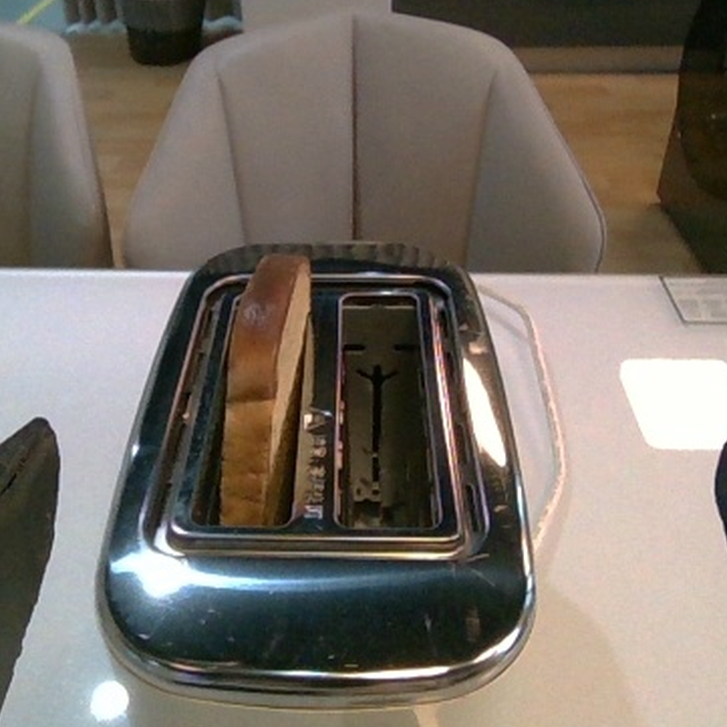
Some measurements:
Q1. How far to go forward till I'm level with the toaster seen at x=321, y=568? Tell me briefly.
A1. Around 10.8 cm to go.

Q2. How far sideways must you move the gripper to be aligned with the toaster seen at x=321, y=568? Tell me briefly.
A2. Probably 0.8 cm left.

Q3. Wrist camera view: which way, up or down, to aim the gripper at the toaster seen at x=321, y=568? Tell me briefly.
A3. Down, in its own frame.

